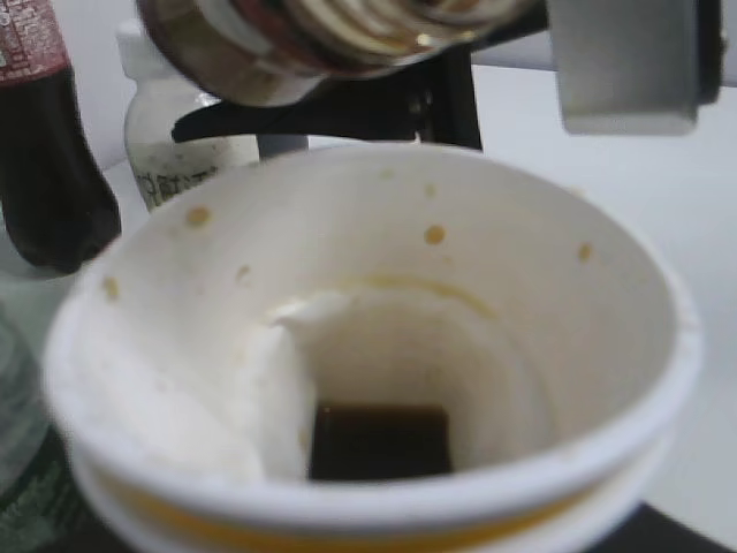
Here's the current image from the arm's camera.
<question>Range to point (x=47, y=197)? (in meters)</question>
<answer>0.312 m</answer>
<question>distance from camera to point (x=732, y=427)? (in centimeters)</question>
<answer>21.5 cm</answer>
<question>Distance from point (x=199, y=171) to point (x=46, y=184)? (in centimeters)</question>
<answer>12.4 cm</answer>
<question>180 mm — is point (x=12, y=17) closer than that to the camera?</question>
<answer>No</answer>
